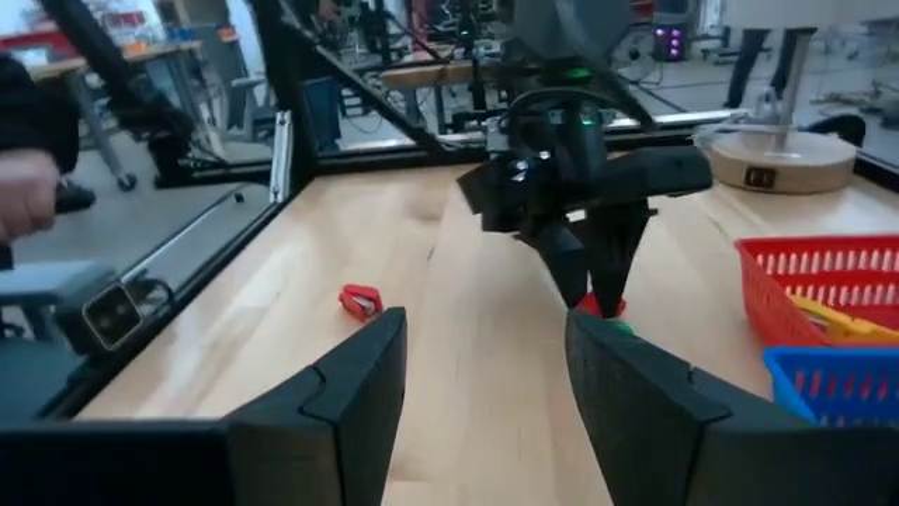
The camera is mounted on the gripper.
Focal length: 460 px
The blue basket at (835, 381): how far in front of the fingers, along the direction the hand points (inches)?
3.4

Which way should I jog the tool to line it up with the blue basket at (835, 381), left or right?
right

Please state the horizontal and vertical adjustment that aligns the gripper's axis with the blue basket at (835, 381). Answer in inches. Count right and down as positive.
[7.0, 3.1]

